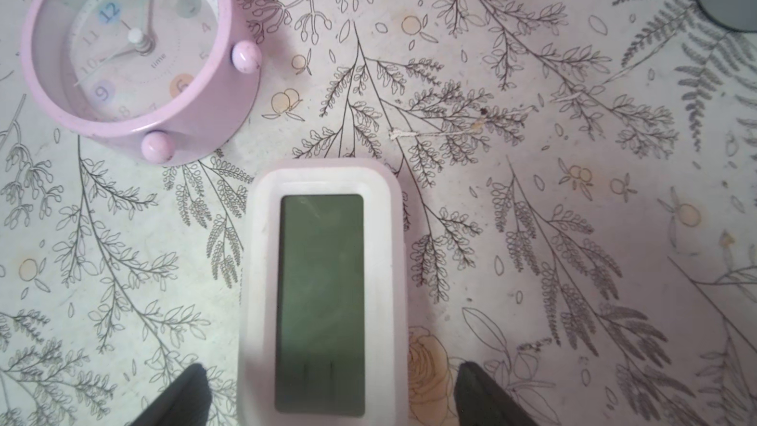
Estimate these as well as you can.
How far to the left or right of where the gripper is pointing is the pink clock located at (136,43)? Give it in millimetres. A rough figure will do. left 78 mm
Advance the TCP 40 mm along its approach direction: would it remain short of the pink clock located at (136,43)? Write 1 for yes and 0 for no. 1
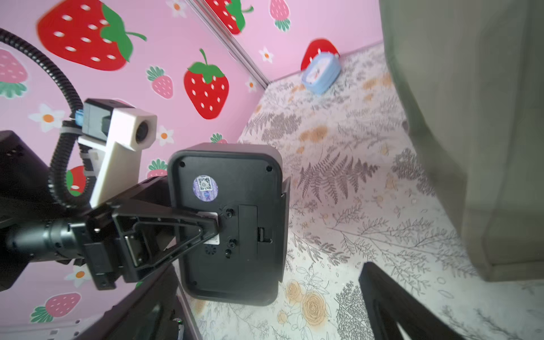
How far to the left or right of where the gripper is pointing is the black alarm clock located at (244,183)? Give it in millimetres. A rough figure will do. left 19 mm
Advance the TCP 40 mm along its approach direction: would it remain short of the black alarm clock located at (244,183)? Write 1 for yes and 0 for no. 1
